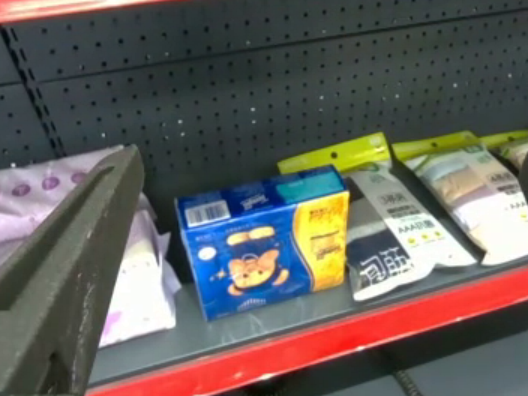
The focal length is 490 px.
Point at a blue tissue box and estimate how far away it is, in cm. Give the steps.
Position in the image: (263, 239)
Opposite edges: (189, 261), (345, 222)
Size in pixels = √((345 - 189)² + (261 - 222)²) = 161 px
Physical size ≈ 15.6 cm
Depth = focal length × physical size / size in pixels = 490 × 15.6 / 161 = 47.5 cm
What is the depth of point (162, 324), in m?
0.514
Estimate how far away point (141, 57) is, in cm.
57.7
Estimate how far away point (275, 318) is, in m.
0.528
